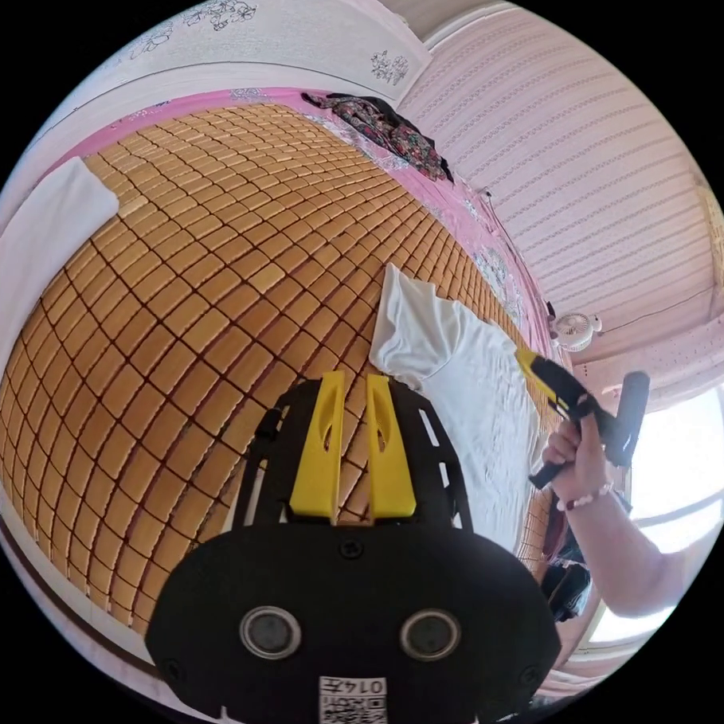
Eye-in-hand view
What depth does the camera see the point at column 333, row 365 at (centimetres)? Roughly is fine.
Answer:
21 centimetres
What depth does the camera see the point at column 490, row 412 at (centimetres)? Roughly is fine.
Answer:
36 centimetres
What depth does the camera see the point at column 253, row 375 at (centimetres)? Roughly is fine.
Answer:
16 centimetres
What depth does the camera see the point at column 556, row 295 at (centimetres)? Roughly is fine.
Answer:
121 centimetres
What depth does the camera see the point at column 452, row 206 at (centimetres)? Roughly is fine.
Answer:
61 centimetres
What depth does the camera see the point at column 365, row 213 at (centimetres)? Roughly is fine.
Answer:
31 centimetres
